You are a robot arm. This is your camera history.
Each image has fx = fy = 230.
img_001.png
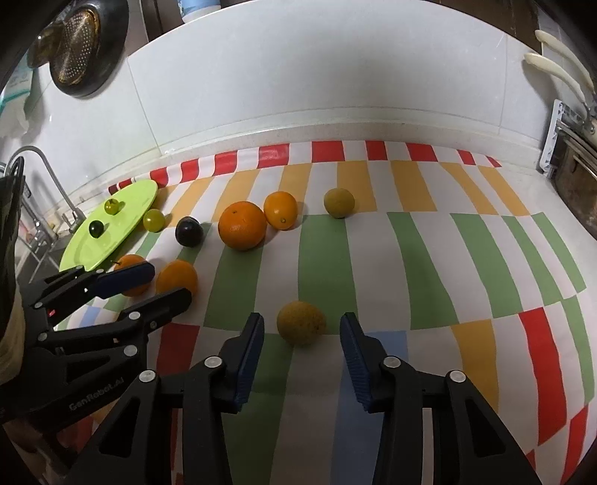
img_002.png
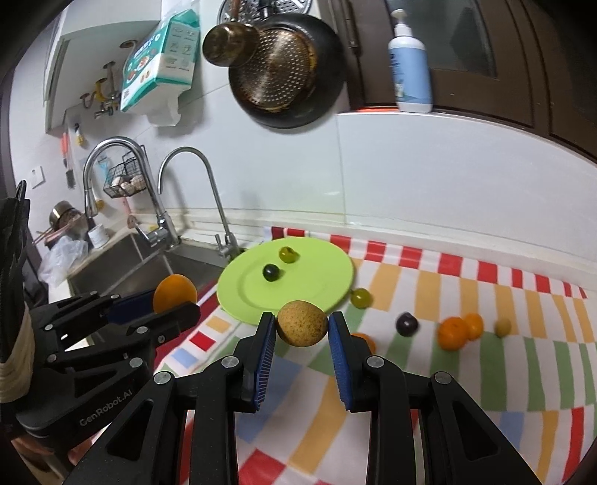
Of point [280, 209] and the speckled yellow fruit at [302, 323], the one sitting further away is point [280, 209].
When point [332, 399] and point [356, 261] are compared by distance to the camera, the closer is point [332, 399].
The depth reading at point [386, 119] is 292 millimeters.
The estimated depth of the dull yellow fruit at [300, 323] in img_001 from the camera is 123 millimeters.
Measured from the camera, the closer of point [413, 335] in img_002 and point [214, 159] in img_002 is point [413, 335] in img_002.
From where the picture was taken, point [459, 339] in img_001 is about 117 millimeters away.
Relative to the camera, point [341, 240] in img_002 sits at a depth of 427 millimeters.
